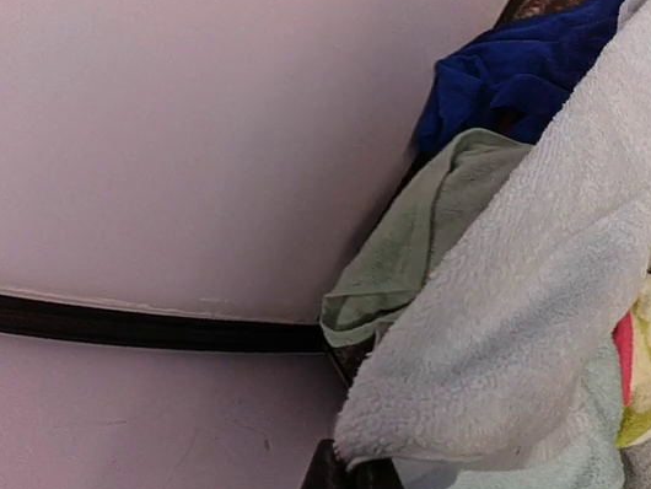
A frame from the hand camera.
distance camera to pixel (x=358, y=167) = 0.458 meters
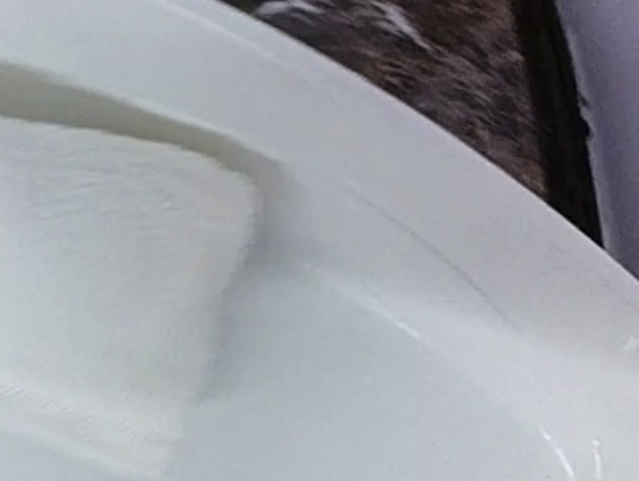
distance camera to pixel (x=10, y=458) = 0.192 meters
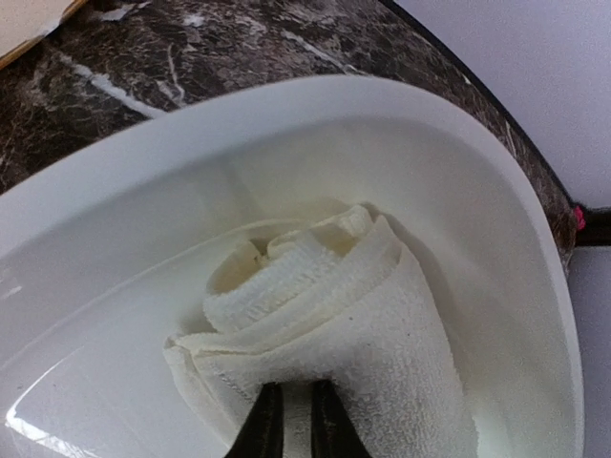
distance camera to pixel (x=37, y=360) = 0.085 meters
